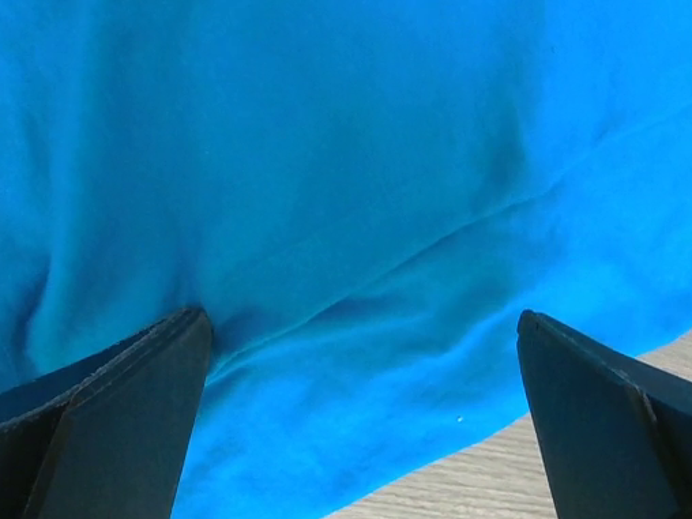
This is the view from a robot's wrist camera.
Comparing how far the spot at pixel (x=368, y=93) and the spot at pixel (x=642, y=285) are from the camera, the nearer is the spot at pixel (x=368, y=93).
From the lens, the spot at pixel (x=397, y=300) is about 15.9 cm away.
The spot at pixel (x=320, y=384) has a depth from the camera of 16.5 cm.
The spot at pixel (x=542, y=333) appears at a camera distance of 12.9 cm.
